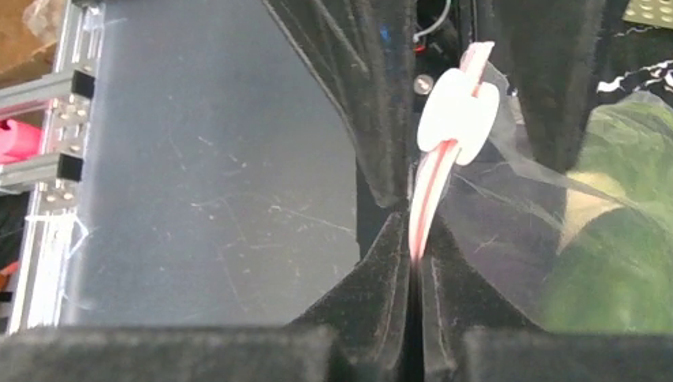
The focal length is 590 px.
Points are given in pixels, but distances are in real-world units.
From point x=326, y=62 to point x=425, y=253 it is 73 mm.
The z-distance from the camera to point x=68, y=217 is 761 mm.
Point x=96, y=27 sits 818 mm from the camera.
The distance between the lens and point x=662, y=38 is 430 mm.
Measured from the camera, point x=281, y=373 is 34 mm away.
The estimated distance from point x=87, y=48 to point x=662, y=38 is 703 mm.
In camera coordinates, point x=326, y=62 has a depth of 166 mm.
